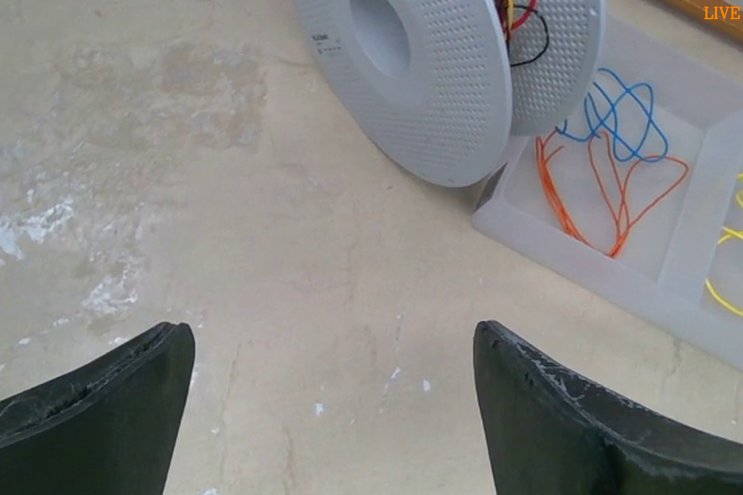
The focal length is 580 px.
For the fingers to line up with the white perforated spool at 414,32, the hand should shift 3.5 centimeters right.
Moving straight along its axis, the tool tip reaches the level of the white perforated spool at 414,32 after 18.9 centimeters.
